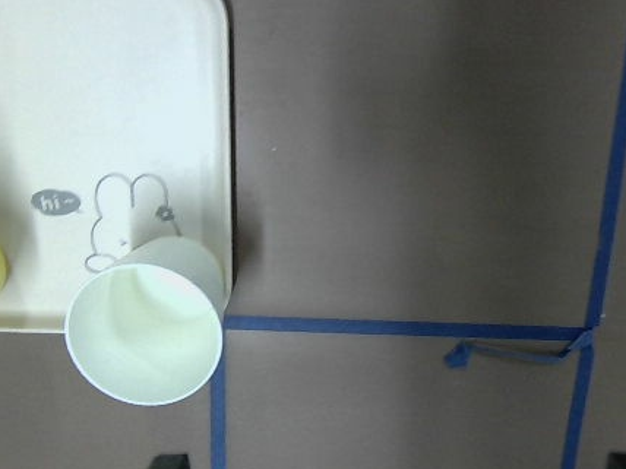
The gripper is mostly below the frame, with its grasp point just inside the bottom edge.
1. What lateral correction lines the TCP up with the small drawing located at [53, 202] (cm)?
Left by 19.0 centimeters.
2. Estimate how much forward motion is left before the fingertips come level with the small drawing located at [53, 202]. Report lengths in cm.
24.5 centimeters.
